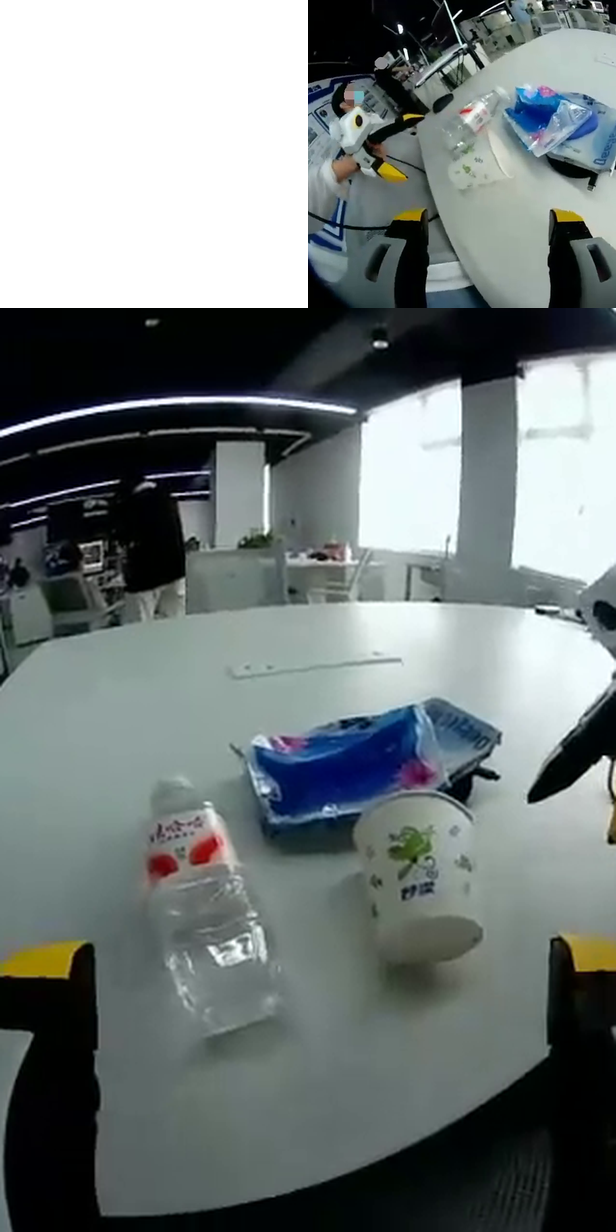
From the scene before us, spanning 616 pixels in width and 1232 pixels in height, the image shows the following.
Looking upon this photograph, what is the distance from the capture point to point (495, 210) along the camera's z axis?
175mm

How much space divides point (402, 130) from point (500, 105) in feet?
0.766

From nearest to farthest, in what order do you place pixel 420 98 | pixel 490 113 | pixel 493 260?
pixel 493 260
pixel 490 113
pixel 420 98

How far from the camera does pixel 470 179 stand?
0.181 meters

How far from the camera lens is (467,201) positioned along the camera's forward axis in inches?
8.38

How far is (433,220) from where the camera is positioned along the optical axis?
0.779 feet

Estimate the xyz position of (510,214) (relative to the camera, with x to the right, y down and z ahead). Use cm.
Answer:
(6.0, 8.1, 15.9)

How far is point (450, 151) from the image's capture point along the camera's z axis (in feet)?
1.033

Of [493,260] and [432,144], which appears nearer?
[493,260]

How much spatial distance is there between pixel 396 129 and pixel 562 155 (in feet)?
0.995

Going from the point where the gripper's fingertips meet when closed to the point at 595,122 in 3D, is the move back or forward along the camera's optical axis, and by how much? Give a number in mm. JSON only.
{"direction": "back", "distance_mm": 18}

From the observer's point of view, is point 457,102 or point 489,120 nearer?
point 489,120

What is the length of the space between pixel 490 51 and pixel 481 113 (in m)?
4.828

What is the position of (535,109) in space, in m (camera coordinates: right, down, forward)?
(0.102, -0.064, 0.165)

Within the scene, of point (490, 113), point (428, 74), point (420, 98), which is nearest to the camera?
point (490, 113)

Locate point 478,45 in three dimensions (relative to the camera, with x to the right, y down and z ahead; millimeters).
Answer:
(171, -1585, 1509)

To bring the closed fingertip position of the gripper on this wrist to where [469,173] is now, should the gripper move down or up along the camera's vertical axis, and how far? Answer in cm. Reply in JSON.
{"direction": "up", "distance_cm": 2.6}

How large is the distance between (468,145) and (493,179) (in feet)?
0.196

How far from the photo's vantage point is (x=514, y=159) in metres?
0.201

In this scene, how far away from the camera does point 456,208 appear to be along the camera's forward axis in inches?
8.54

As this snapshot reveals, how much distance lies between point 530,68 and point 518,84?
0.102 meters

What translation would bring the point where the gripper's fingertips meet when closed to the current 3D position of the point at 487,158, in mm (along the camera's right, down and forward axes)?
(-3, -46, 34)

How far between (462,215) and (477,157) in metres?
0.102

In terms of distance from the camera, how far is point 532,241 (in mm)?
120

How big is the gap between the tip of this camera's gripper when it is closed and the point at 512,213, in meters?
0.052

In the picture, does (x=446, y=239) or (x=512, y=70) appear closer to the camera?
(x=446, y=239)

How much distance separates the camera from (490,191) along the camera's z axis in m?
0.198
